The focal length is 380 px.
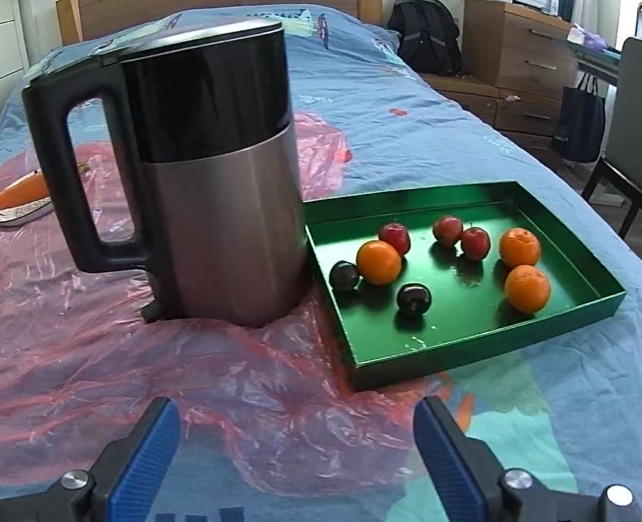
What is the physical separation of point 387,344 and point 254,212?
0.146m

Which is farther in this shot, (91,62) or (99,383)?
(99,383)

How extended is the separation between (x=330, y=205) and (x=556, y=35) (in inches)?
68.45

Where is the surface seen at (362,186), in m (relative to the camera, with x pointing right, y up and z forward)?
(0.053, 0.095, 0.482)

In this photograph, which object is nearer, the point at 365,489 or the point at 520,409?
the point at 365,489

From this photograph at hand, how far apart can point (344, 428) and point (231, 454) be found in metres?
0.075

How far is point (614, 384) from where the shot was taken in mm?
244

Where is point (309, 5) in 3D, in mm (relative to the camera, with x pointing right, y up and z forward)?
(-27, 1056, 1323)

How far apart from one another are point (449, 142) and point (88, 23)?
5.884 ft

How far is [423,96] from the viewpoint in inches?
36.40

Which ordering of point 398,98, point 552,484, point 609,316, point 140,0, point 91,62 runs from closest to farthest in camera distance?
point 91,62 → point 552,484 → point 609,316 → point 398,98 → point 140,0

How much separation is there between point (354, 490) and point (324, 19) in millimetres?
1499

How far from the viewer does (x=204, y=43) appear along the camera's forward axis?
7.33 inches

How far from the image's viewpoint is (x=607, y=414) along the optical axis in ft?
0.740

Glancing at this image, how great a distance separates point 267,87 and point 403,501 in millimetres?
270

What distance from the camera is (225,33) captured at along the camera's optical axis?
189 millimetres

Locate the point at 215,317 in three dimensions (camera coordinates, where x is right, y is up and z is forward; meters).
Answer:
(-0.087, -0.046, 0.306)

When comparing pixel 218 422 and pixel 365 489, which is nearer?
pixel 365 489

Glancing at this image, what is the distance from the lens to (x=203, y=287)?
29.1 cm

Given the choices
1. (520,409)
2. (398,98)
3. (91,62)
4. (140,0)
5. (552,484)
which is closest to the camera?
(91,62)

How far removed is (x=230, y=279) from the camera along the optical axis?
0.290 meters

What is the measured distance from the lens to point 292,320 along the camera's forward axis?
313 mm

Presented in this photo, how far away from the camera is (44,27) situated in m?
1.327
